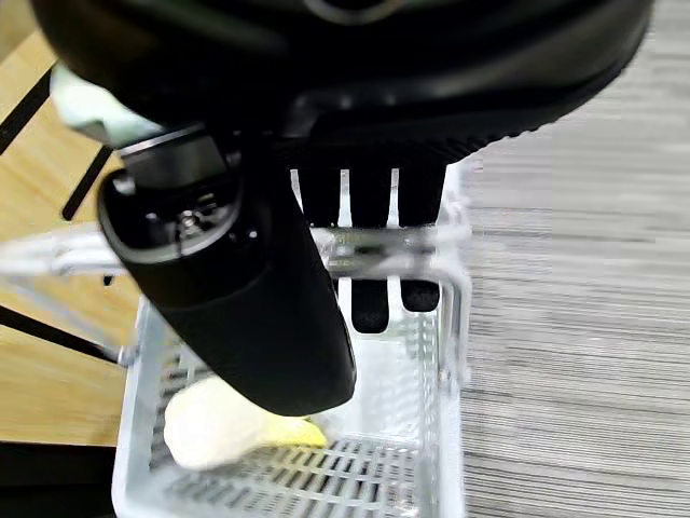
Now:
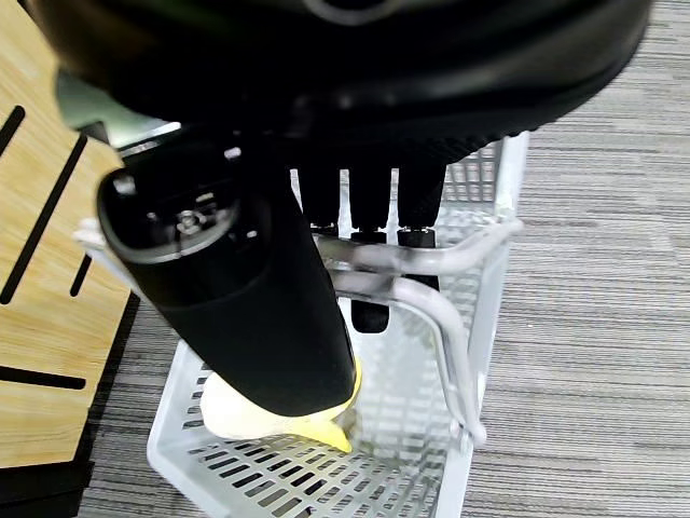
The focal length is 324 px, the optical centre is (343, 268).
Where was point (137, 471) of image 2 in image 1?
hidden
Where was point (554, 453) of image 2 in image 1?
[637, 474]
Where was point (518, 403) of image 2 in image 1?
[595, 420]
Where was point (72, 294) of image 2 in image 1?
hidden
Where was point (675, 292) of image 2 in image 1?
out of view
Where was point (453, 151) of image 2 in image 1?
on the gripper
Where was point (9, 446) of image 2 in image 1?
[99, 427]
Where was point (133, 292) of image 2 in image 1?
hidden
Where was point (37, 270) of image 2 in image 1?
hidden
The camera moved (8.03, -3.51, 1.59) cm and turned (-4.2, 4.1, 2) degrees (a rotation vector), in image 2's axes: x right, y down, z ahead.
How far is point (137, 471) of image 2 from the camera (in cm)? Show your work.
Match in image 1: hidden, so can't triangulate
Estimated depth ~ 54.9 cm
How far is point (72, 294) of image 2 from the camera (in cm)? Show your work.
Match in image 1: hidden, so can't triangulate
Estimated depth ~ 50.0 cm
